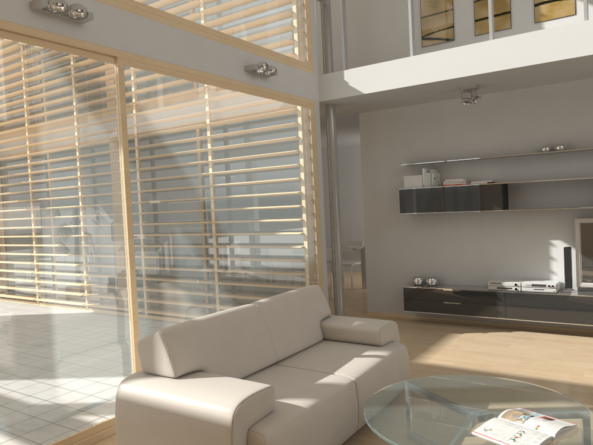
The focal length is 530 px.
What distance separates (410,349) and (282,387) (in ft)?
8.24

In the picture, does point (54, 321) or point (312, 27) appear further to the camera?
point (312, 27)

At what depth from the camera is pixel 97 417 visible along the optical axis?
360 centimetres

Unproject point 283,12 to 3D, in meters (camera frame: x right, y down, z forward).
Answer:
(-0.13, -2.20, 5.51)

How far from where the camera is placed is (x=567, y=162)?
5.66 metres

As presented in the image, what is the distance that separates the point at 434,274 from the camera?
21.5ft

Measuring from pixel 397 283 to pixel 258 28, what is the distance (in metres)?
3.59

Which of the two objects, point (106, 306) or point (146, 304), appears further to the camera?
point (146, 304)

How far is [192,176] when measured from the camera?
4.36 metres

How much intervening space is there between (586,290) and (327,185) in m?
6.75

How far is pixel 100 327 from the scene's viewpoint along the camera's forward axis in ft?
11.9

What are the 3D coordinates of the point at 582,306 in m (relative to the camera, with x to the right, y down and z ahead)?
(2.93, 0.86, 5.39)

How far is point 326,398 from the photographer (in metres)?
3.06

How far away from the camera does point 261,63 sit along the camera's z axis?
4.91m

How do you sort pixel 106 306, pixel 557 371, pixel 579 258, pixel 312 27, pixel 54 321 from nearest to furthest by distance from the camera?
1. pixel 54 321
2. pixel 106 306
3. pixel 557 371
4. pixel 579 258
5. pixel 312 27

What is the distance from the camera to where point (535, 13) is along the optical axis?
18.8ft

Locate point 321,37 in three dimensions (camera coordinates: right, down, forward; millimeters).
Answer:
(341, -2550, 7261)

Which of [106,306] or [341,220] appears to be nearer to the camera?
[106,306]

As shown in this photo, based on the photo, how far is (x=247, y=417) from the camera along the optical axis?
2659 mm

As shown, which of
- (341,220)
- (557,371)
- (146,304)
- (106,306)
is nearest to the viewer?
(106,306)

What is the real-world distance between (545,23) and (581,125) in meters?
1.18

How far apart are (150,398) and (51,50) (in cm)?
226

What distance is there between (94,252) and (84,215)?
0.26 metres
